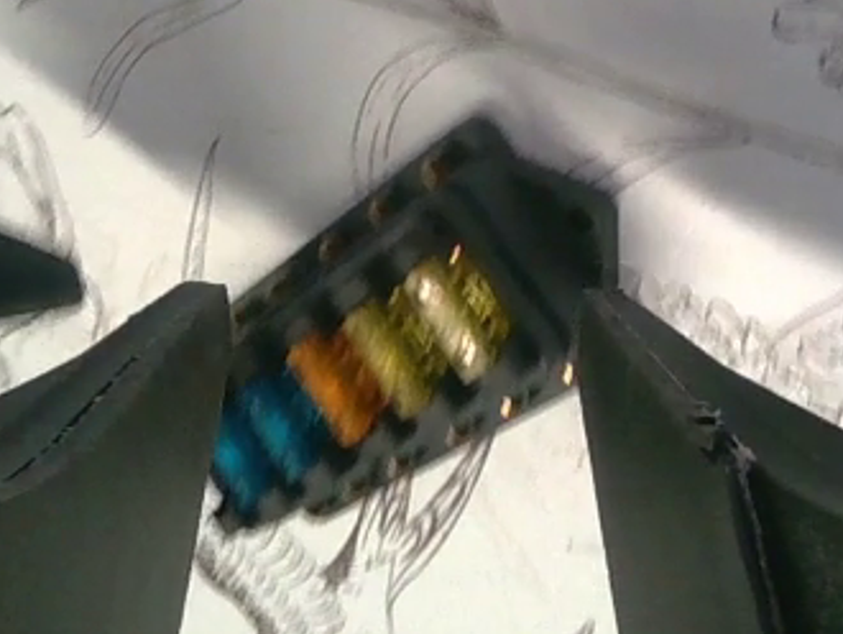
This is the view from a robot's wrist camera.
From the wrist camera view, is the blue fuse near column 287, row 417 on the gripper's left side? yes
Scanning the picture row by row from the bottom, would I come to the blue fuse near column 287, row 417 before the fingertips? yes
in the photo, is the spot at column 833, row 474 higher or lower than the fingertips lower
